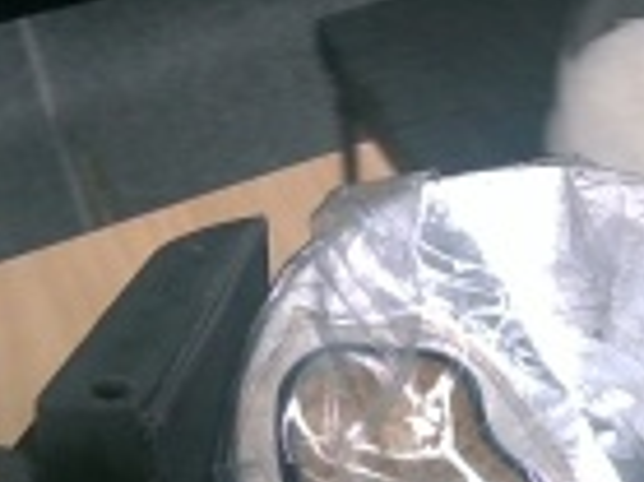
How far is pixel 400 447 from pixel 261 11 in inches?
70.21

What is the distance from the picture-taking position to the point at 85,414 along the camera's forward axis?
2.94 inches

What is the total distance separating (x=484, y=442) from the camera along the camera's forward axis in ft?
0.253

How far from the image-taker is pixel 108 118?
5.379 feet

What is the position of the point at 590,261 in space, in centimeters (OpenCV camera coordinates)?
(2.4, 0.2, 8.7)

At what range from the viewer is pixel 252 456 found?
3.17 inches

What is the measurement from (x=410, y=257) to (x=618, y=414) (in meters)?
0.023

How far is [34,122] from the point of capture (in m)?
1.651

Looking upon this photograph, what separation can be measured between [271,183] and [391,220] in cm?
58.8

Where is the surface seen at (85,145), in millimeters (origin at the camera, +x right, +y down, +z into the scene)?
(-354, -146, 1605)

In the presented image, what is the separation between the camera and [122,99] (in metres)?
1.672

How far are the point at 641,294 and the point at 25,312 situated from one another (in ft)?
1.861

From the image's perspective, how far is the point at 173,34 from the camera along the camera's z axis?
1779 millimetres

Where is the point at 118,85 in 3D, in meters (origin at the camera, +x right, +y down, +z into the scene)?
(-0.325, -0.253, 1.699)

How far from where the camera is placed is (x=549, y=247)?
8.8 cm

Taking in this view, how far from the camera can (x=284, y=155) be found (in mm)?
1546

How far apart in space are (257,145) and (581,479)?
150.7 cm

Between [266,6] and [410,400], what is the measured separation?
1.788 meters
